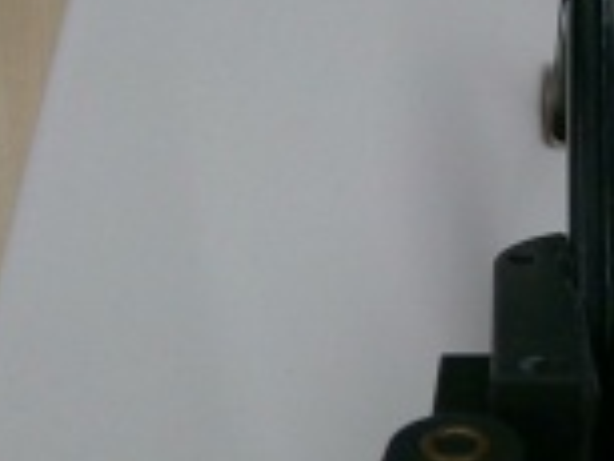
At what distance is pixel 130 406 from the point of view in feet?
0.530

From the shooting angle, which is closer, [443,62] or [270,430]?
[270,430]

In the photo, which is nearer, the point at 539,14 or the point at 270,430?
the point at 270,430

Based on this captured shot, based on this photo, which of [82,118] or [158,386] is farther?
[82,118]

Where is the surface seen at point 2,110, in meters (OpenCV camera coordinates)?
(-0.102, -0.042, 0.334)

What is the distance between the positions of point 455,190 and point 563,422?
10.1 cm

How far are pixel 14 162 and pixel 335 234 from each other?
187mm

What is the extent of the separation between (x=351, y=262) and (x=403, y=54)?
4.6 centimetres

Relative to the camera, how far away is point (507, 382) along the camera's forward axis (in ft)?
0.244

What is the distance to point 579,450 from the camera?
0.074 meters

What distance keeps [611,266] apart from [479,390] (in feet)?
0.078

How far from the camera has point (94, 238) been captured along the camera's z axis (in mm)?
177

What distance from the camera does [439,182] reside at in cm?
17.2

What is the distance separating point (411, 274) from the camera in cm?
16.6

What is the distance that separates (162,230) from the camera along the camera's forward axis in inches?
6.91

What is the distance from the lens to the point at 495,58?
179mm

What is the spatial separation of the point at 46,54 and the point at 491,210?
22.0 cm

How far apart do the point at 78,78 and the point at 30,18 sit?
0.172 meters

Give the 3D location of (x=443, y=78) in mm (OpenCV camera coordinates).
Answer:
(28, -31, 179)

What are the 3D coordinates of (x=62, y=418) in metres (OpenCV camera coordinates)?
(-0.040, 0.032, 0.161)

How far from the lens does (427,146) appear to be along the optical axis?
17.4 cm
